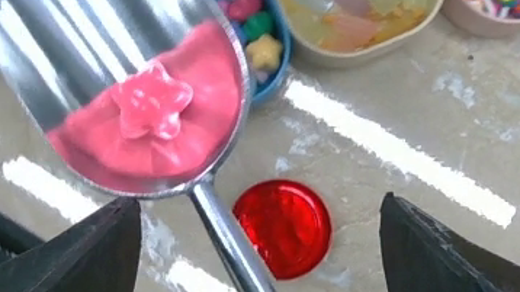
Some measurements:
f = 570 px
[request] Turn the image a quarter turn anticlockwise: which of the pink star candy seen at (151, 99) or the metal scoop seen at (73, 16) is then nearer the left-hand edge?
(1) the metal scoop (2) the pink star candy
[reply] 1
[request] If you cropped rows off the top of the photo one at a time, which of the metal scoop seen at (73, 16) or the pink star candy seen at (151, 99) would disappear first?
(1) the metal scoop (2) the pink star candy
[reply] 1
